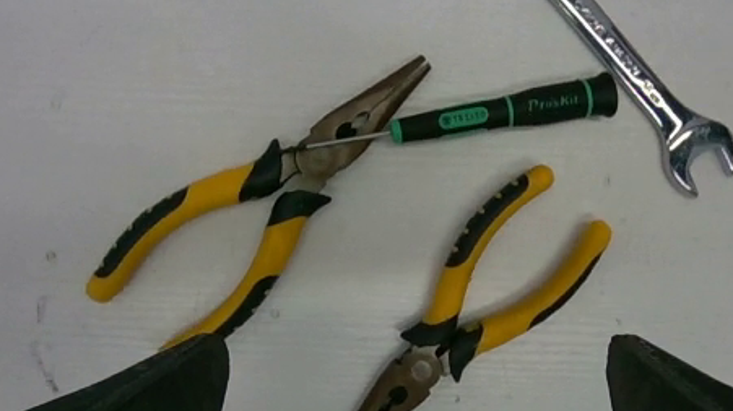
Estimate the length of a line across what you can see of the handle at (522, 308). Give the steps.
True size ≈ 9.1 cm
Endpoints: (450, 368), (610, 237)
Size in the image = √((610 - 450)² + (368 - 237)²) = 207 px
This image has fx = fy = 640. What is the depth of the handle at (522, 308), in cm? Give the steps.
Distance from the camera = focal length · true size / size in the image = 640 · 9.1 / 207 = 28.1 cm
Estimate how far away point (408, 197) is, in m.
0.275
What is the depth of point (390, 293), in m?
0.280
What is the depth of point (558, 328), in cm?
29.5
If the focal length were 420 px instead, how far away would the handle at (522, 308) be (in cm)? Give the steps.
Distance from the camera = focal length · true size / size in the image = 420 · 9.1 / 207 = 18.5 cm
